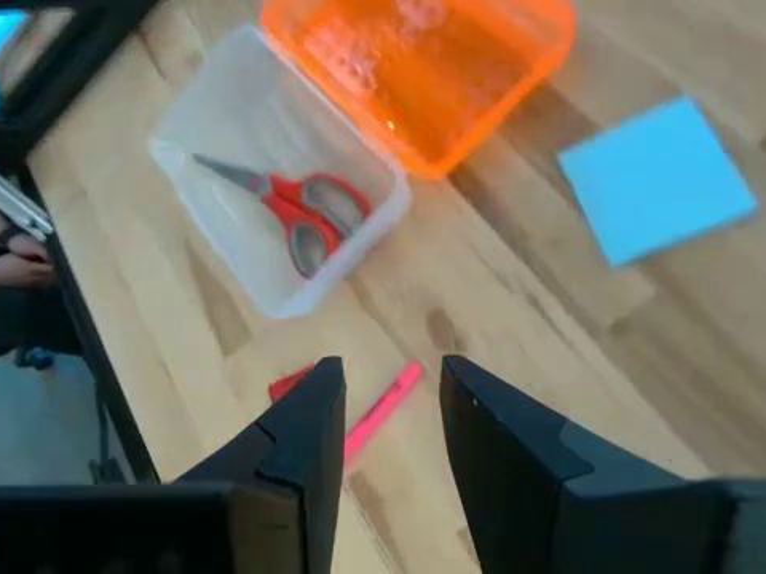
Would a small rightward step of the gripper, as seen by the wrist camera, shrink its side-to-side gap to the blue square notepad at (661, 185)? yes
When the blue square notepad at (661, 185) is pulled away from the pink pencil at (409, 377), which side of the blue square notepad at (661, 185) goes last, left or right? left
Tearing strips off a print of this image starting at its top, which of the pink pencil at (409, 377) or the blue square notepad at (661, 185) is torn away first? the blue square notepad
